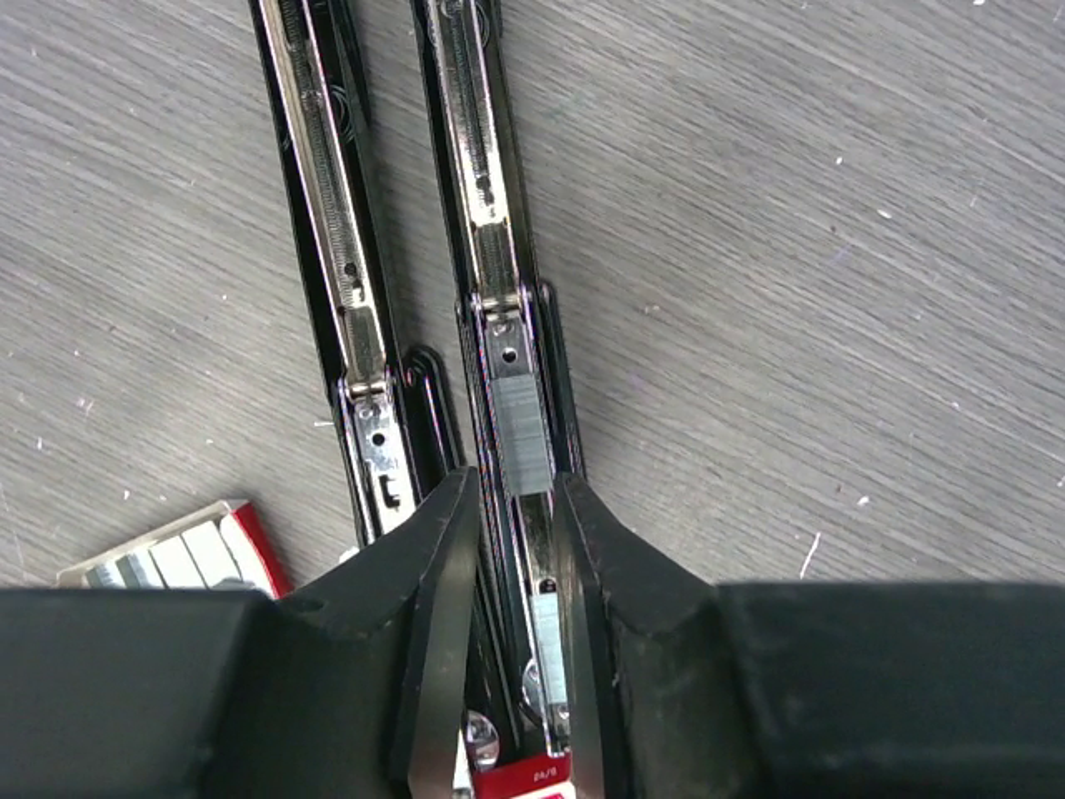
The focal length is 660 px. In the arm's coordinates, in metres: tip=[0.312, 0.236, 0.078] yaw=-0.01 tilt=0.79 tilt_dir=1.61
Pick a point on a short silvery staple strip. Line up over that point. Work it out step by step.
Short silvery staple strip: pixel (523, 425)
Spot straight below the gripper: (522, 459)
Error right in the image ≈ 0.001 m
Error up in the image ≈ 0.010 m
Image right, in the arm's axes = (cos(yaw), sin(yaw)) = (cos(-0.01), sin(-0.01)) = (1.000, -0.010)
Image up, in the arm's axes = (-sin(yaw), cos(yaw)) = (0.010, 1.000)
Move = error right · image right + error up · image up = 0.001 · (1.000, -0.010) + 0.010 · (0.010, 1.000) = (0.001, 0.010) m
New position = tip + move = (0.312, 0.236) + (0.001, 0.010) = (0.313, 0.246) m
Length of the move = √(0.001² + 0.010²) = 0.010 m
Already lined up (within 0.02 m)? 0.010 < 0.02, so yes
